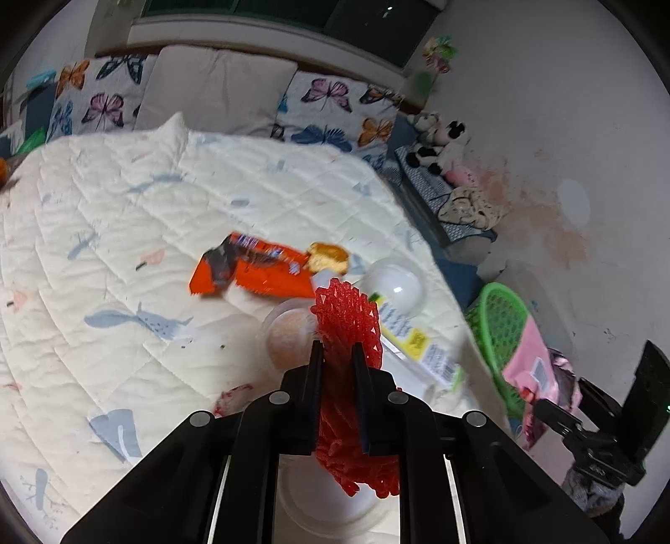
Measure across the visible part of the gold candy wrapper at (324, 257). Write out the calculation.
Actual size ≈ 4.5 cm
Edges: (308, 257), (349, 259)
Size in pixels = √((349 − 308)² + (259 − 257)²) = 41 px
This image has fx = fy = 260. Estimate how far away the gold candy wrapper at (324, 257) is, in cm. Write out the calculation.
Depth = focal length × actual size / size in pixels = 260 × 4.5 / 41 = 28.5 cm
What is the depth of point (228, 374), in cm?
17.5
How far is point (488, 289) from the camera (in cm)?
38.5
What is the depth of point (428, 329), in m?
0.289
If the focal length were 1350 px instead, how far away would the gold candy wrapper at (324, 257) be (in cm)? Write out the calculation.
Depth = focal length × actual size / size in pixels = 1350 × 4.5 / 41 = 148.2 cm
